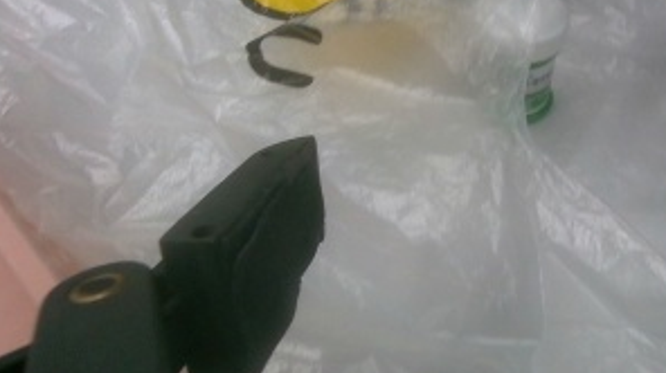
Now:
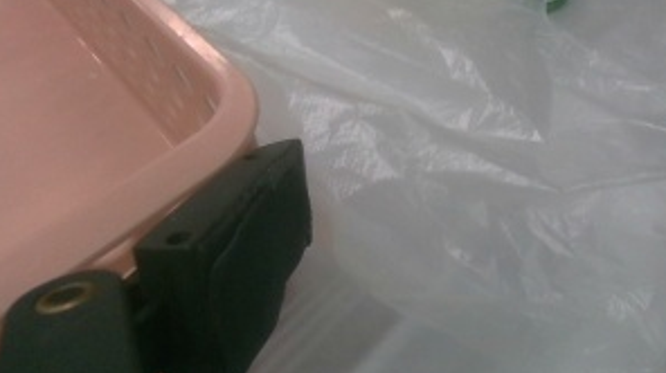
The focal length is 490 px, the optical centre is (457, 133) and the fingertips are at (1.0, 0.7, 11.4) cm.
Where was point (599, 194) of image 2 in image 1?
[601, 360]
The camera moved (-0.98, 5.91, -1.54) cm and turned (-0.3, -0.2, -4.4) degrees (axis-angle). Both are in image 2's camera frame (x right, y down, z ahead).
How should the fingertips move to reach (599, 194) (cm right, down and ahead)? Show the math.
Match in image 1: (601, 360)
Lens distortion: small
Without the rotation = (601, 360) rotated by (0.3, 0.2, 4.4) degrees = (585, 368)
Shift in y = 368 - 194 = 174 px
Pixels from centre = 368 - 133 = 235 px
Depth = (focal length * move down - pixels from centre * move ahead) / shift = (490 * 5.91 - 235 * (-1.54)) / 174 = (2895.9 - (-361.9)) / 174 = 3257.8 / 174 = 18.7 cm
Right of the camera = (x - centre x) * depth / focal length = (599 - 457) * 18.7 / 490 = 5.4 cm
Down from the camera = (y - centre y) * depth / focal length = (194 - 133) * 18.7 / 490 = 2.3 cm
Offset = (right, down, depth) - fingertips = (5.4, 2.3, 18.7) - (1.0, 0.7, 11.4) = (4.4, 1.6, 7.3) cm
If I closed now, would that point be between the fingertips? no
